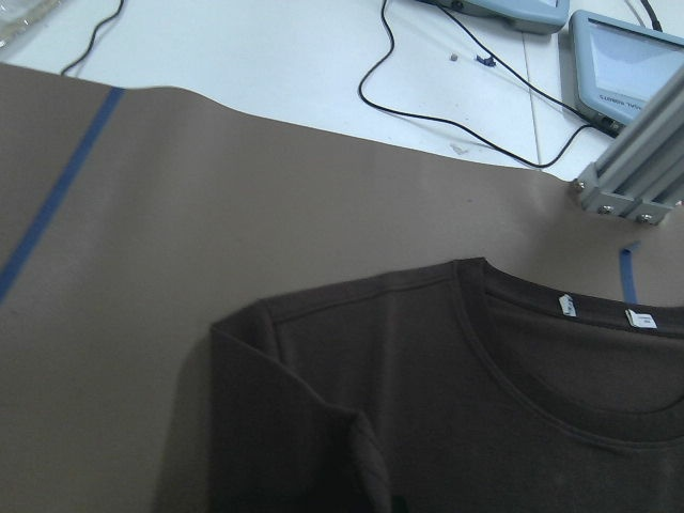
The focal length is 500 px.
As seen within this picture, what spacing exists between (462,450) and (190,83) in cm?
45.0

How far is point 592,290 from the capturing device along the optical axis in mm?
348

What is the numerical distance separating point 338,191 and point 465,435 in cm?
18.0

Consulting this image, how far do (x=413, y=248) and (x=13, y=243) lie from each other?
24.5cm

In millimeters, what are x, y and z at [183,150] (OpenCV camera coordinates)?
(-111, -76, 347)

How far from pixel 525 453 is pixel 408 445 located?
0.224 feet

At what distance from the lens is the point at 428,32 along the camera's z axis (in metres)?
0.655

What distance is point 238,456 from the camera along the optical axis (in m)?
0.250

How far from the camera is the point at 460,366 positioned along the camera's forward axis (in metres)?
0.300

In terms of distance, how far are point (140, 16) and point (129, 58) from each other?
0.245 ft

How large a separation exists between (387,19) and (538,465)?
0.574 m

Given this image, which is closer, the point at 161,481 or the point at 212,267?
the point at 161,481

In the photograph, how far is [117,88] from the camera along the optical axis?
0.365 metres

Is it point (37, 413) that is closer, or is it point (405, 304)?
point (37, 413)

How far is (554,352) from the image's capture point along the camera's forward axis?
1.041ft

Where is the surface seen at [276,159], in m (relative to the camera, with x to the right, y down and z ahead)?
(-0.048, -0.072, 0.358)

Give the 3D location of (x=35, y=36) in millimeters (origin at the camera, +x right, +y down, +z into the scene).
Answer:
(-324, -235, 522)

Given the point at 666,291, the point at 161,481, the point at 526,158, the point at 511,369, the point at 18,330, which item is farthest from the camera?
the point at 526,158

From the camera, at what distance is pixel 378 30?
2.091 feet

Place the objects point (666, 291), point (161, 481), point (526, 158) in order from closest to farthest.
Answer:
1. point (161, 481)
2. point (666, 291)
3. point (526, 158)

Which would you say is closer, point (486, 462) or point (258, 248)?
point (486, 462)

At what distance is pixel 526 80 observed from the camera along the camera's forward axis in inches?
25.05

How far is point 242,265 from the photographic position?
0.309 m
